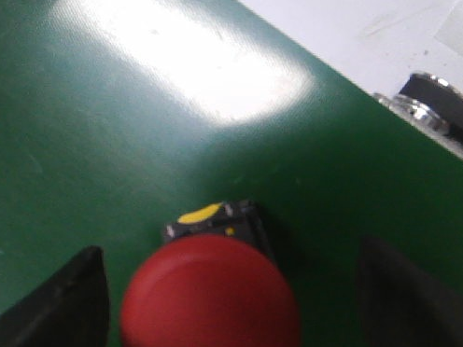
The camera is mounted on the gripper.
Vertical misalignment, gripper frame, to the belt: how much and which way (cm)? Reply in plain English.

Nudge it 2.7 centimeters up.

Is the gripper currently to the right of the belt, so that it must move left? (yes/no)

Yes.

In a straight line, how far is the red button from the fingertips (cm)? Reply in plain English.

It's 1.7 centimeters.

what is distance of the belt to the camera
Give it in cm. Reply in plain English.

About 17.0 centimeters.

